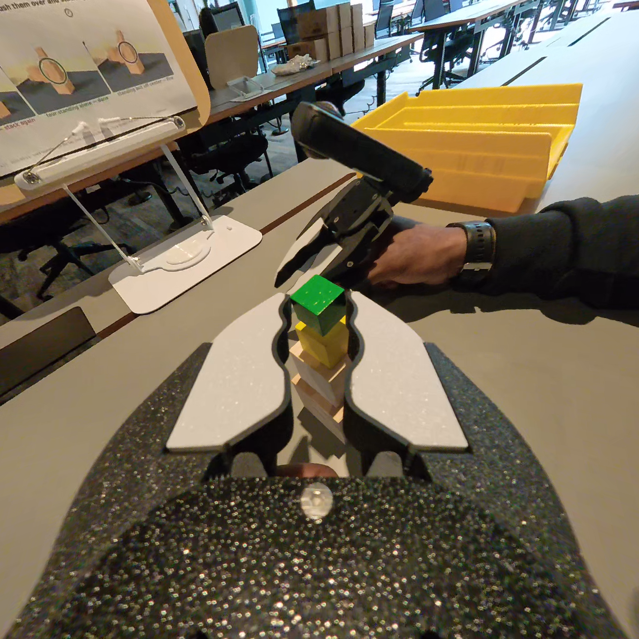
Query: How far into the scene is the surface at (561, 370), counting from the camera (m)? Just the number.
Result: 0.230
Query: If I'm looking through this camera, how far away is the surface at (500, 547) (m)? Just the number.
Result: 0.045
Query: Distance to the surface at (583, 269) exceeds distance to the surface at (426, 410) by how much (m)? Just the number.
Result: 0.162
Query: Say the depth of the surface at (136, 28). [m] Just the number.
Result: 0.333
